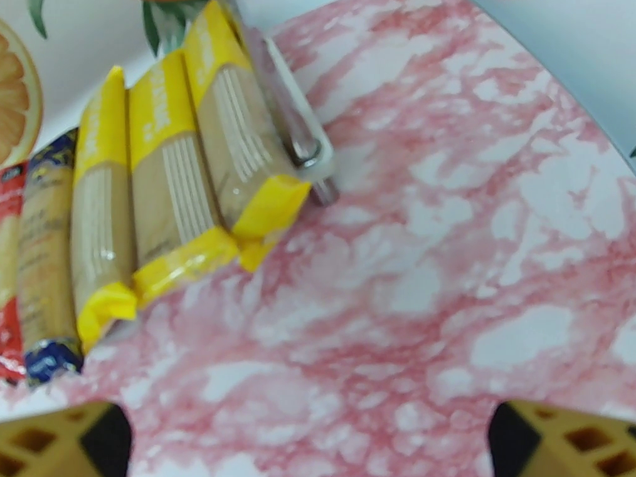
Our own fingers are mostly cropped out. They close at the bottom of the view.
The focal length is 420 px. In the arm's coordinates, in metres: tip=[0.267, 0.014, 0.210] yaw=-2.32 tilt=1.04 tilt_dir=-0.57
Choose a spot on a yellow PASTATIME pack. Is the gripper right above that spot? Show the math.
Yellow PASTATIME pack: at (101, 237)
Spot straight below the gripper: (401, 445)
Offset right in the picture ≈ -0.197 m
Offset up in the picture ≈ 0.142 m
Picture right, in the arm's axes = (cos(yaw), sin(yaw)) = (cos(-2.32), sin(-2.32)) = (-0.681, -0.732)
Picture up, in the arm's axes = (-sin(yaw), cos(yaw)) = (0.732, -0.681)
Move = offset right × picture right + offset up × picture up = -0.197 × (-0.681, -0.732) + 0.142 × (0.732, -0.681) = (0.238, 0.048) m
Target = tip + move = (0.267, 0.014) + (0.238, 0.048) = (0.505, 0.062) m
Distance to move = √(0.238² + 0.048²) = 0.243 m
Lined up (within 0.02 m)? 0.243 ≥ 0.02, so no
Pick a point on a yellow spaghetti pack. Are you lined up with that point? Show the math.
Yellow spaghetti pack: at (261, 194)
Spot straight below the gripper: (401, 445)
Offset right in the picture ≈ -0.062 m
Offset up in the picture ≈ 0.149 m
Picture right, in the arm's axes = (cos(yaw), sin(yaw)) = (cos(-2.32), sin(-2.32)) = (-0.681, -0.732)
Picture up, in the arm's axes = (-sin(yaw), cos(yaw)) = (0.732, -0.681)
Move = offset right × picture right + offset up × picture up = -0.062 × (-0.681, -0.732) + 0.149 × (0.732, -0.681) = (0.151, -0.056) m
Target = tip + move = (0.267, 0.014) + (0.151, -0.056) = (0.418, -0.042) m
Distance to move = √(0.151² + (-0.056)²) = 0.161 m
Lined up (within 0.02 m)? 0.161 ≥ 0.02, so no
